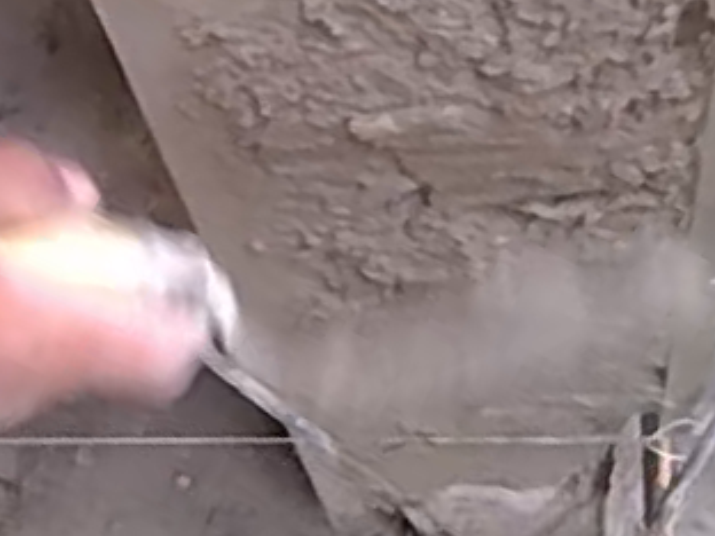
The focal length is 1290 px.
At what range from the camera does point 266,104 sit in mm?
390

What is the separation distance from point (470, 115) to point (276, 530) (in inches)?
19.18

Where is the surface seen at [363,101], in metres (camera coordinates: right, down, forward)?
(0.002, -0.049, 0.387)

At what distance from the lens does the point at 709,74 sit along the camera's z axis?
368mm

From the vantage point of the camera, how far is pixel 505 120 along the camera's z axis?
0.387m

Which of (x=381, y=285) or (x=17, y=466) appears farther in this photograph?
(x=17, y=466)

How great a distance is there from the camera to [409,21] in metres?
0.362

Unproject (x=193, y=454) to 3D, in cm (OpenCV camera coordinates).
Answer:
(-10.5, 12.1, 84.2)

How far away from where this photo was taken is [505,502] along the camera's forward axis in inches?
27.56

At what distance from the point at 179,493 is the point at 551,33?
55.0 centimetres

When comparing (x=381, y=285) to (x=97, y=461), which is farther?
(x=97, y=461)

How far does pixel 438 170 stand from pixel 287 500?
451mm

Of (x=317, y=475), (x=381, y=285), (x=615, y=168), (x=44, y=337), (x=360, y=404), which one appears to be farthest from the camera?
(x=317, y=475)

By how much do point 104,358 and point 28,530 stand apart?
52.5 cm

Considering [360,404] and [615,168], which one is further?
[360,404]

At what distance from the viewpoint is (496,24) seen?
0.360 meters

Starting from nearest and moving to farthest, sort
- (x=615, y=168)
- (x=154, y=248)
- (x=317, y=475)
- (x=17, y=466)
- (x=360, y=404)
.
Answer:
(x=154, y=248), (x=615, y=168), (x=360, y=404), (x=317, y=475), (x=17, y=466)

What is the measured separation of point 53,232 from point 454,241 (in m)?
0.148

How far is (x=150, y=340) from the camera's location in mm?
360

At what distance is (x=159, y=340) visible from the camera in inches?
14.26

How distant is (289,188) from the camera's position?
1.419 feet

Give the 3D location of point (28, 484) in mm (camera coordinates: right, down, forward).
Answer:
(-211, 140, 849)

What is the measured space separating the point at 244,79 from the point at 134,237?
0.056 meters
